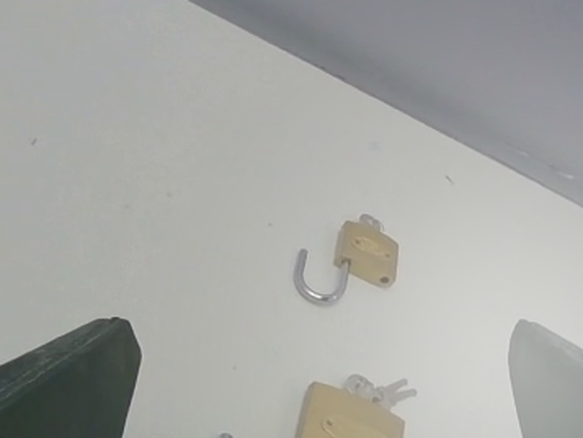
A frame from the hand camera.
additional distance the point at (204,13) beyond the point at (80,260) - 9in
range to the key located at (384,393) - 17in
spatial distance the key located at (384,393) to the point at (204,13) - 15in
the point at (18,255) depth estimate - 15in
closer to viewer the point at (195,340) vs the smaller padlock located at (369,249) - the point at (195,340)
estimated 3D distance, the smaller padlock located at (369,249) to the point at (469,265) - 5in
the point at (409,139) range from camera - 25in
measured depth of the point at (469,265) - 22in
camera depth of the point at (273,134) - 21in
